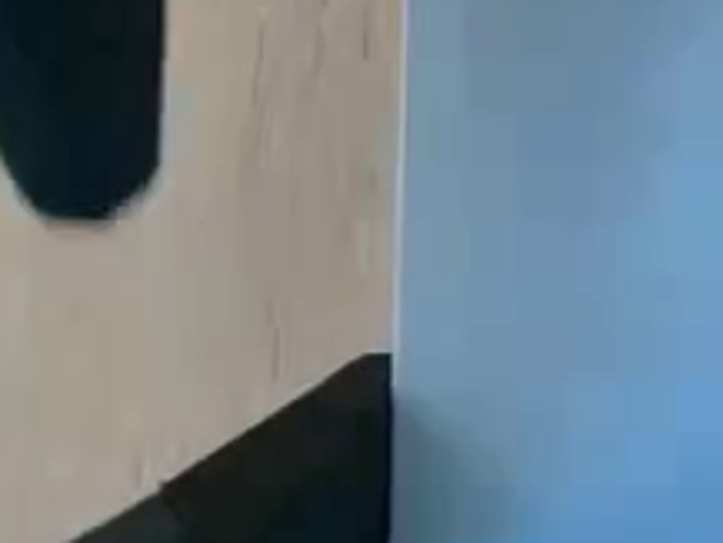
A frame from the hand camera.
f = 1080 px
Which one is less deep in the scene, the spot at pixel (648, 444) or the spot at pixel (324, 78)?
the spot at pixel (648, 444)

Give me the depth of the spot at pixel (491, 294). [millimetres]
90 millimetres

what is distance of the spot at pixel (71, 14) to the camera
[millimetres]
68 millimetres

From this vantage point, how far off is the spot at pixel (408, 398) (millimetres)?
91 millimetres

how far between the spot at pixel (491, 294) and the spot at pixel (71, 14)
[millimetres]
39 millimetres

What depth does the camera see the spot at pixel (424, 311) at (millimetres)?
91 millimetres

